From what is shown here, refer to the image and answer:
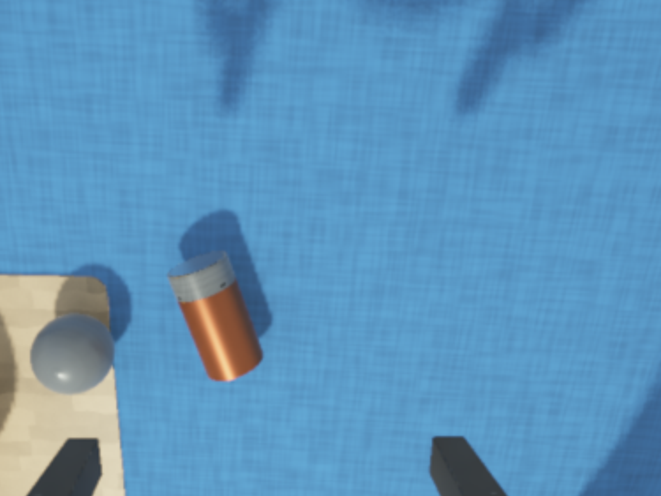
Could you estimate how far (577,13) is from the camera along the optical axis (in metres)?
0.257

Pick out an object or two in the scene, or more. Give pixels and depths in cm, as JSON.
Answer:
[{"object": "ball", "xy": [73, 353], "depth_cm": 23.6}, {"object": "battery", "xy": [215, 315], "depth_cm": 24.7}]

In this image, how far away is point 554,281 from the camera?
29.4cm

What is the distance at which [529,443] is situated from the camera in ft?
1.060

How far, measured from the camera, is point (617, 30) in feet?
0.856

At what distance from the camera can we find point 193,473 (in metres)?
0.309

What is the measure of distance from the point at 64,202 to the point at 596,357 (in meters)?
0.309

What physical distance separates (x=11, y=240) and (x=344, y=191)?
18.4 cm

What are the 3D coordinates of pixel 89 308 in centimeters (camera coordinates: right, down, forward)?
(-13.7, 3.4, 27.1)

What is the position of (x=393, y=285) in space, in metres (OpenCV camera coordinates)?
(0.033, 0.021, 0.286)

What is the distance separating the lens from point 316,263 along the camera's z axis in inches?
10.96

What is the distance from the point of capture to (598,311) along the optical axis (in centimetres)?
30.2

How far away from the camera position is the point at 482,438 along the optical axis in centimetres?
31.9
